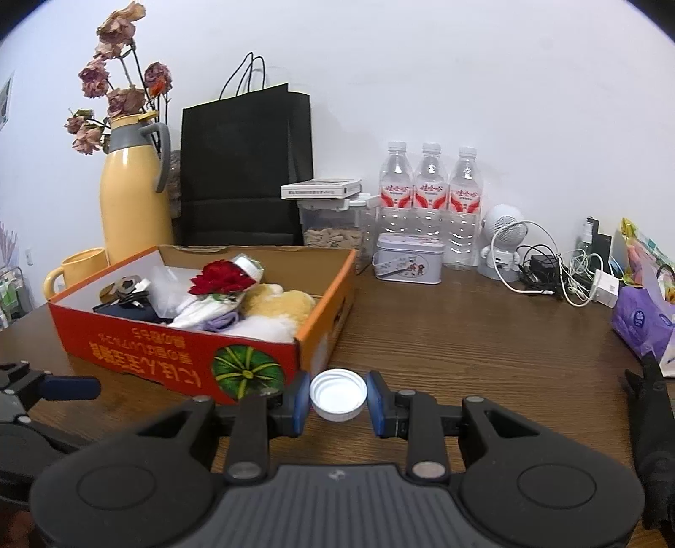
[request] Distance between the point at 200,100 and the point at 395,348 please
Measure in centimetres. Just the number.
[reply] 69.4
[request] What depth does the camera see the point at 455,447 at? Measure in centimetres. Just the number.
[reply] 17.9
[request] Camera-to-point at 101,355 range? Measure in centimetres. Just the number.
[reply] 25.3
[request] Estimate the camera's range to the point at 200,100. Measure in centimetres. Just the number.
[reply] 56.9
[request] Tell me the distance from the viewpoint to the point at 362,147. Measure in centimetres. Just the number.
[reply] 55.0
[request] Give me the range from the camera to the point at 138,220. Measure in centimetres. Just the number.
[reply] 45.0
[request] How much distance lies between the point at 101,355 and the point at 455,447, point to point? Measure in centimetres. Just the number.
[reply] 33.2
